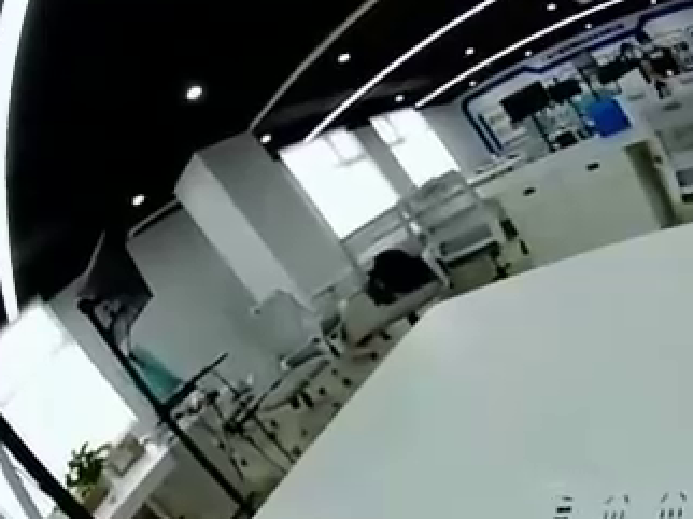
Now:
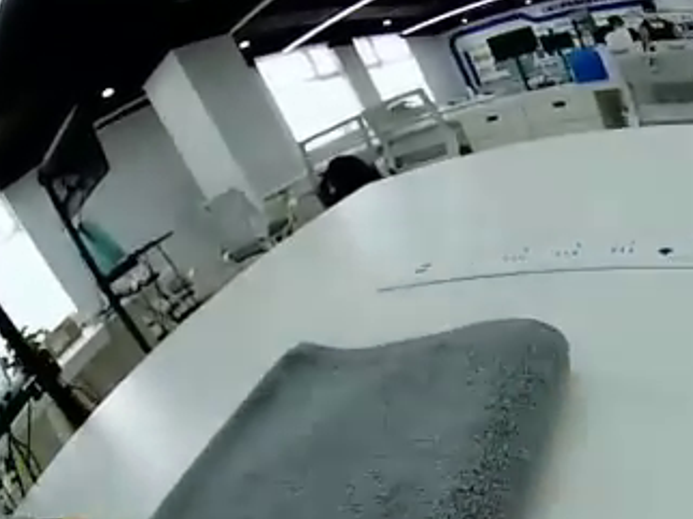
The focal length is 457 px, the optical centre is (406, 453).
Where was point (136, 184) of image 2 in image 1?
[182, 290]
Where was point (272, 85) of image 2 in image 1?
[300, 177]
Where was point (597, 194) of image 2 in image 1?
out of view
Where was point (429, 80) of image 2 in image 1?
[452, 151]
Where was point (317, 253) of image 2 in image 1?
[410, 434]
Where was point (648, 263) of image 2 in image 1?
out of view
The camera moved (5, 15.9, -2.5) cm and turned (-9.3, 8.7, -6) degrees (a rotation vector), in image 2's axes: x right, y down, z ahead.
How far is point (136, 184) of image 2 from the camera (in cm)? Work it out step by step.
Same point in image 1: (182, 290)
Lens distortion: too large to triangulate
Depth by eye ≈ 353.2 cm
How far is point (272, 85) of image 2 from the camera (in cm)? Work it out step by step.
Same point in image 1: (300, 177)
Lens distortion: too large to triangulate
Depth by eye ≈ 383.7 cm
